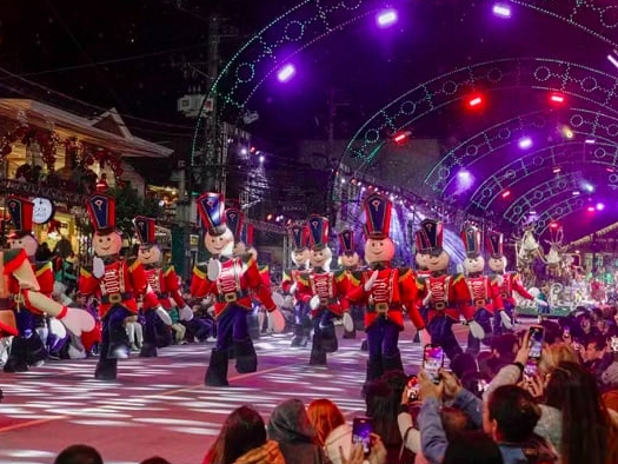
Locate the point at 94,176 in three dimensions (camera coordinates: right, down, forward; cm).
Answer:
(-636, -166, 2879)

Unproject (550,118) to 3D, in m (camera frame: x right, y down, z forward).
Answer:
(8.81, -4.14, 35.69)

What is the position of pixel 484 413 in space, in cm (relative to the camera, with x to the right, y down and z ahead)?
(98, 102, 543)

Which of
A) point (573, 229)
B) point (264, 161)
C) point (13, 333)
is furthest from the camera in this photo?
point (573, 229)

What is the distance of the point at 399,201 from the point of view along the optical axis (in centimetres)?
4066

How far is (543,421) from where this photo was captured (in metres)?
5.24

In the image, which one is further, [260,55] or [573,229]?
[573,229]

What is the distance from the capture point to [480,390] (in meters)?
8.42

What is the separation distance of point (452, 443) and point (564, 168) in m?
48.6

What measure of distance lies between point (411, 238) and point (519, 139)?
264 inches

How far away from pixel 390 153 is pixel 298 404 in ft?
167

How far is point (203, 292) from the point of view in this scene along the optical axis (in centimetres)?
1537

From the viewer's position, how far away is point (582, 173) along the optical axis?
2038 inches

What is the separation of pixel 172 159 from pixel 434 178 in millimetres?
17286

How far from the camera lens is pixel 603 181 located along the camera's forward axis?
178 ft

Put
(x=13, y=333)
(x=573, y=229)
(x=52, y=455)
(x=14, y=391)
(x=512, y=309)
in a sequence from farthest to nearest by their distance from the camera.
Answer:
(x=573, y=229)
(x=512, y=309)
(x=14, y=391)
(x=13, y=333)
(x=52, y=455)

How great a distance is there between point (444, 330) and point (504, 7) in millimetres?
6362

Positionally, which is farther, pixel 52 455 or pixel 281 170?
pixel 281 170

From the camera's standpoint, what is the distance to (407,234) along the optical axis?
4251 cm

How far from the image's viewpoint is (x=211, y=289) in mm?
15253

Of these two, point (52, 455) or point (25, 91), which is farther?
point (25, 91)

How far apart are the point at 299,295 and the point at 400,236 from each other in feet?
70.0

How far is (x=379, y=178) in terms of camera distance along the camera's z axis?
5338 cm
